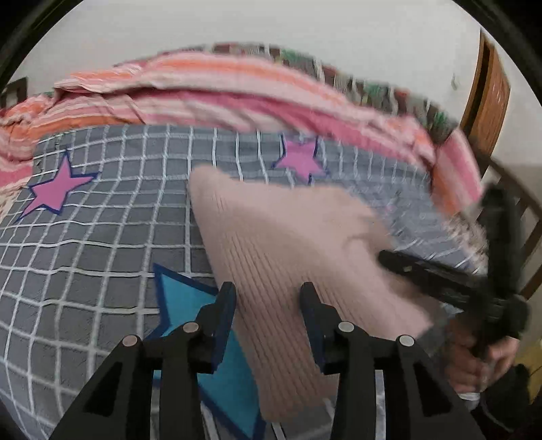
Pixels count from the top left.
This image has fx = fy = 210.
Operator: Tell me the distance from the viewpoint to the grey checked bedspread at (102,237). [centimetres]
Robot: About 18.0 cm.
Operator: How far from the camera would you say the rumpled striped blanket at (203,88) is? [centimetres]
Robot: Its depth is about 29.6 cm.
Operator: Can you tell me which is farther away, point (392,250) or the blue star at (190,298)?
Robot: That would be point (392,250).
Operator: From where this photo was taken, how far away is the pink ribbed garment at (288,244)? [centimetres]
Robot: Depth: 17.3 cm.
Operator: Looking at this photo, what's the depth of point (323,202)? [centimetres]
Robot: That's 25.4 cm.
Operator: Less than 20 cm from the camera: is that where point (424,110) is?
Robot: No
